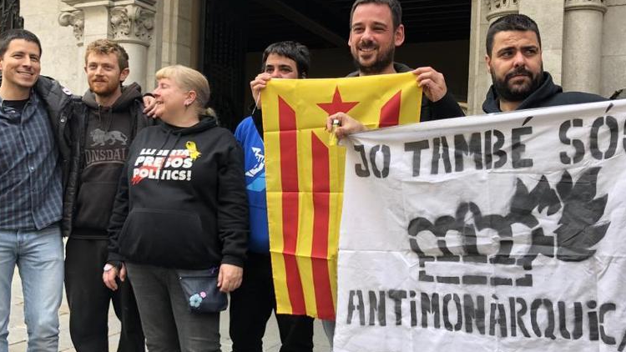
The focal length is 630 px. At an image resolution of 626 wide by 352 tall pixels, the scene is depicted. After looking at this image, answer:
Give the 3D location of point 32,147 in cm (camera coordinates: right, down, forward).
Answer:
(-142, -15, 325)

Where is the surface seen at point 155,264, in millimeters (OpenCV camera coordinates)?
(-705, 395, 2850)

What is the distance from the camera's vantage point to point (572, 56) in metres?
5.35

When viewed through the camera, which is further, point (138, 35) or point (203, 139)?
point (138, 35)

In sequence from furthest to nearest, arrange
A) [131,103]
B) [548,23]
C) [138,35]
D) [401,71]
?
[138,35] > [548,23] > [131,103] > [401,71]

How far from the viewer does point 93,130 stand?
3438 millimetres

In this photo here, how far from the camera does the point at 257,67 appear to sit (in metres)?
19.0

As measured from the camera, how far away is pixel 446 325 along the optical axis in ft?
8.42

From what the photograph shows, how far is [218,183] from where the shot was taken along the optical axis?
2.93m

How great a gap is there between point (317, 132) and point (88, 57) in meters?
1.38

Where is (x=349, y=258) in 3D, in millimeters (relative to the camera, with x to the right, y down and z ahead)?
(157, 360, 2729)

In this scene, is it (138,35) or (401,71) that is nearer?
(401,71)

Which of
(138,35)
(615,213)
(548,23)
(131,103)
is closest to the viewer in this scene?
(615,213)

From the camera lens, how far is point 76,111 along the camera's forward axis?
347 cm

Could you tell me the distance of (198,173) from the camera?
2850 mm

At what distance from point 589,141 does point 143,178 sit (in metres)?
1.91

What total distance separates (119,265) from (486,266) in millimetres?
1747

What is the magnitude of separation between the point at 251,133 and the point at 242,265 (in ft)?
2.27

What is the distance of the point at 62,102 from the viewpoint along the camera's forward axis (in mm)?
3396

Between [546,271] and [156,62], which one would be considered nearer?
[546,271]

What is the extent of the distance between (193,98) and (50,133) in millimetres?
853

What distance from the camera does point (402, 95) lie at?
271cm

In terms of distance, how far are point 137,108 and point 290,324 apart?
1430 mm
